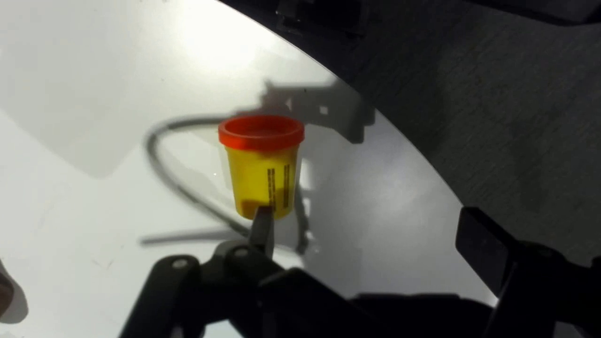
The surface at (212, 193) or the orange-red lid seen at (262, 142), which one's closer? orange-red lid seen at (262, 142)
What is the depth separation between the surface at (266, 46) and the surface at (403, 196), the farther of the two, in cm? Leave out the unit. 3.5
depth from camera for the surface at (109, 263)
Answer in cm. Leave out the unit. 25.4
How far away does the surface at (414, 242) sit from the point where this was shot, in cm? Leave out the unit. 26.0
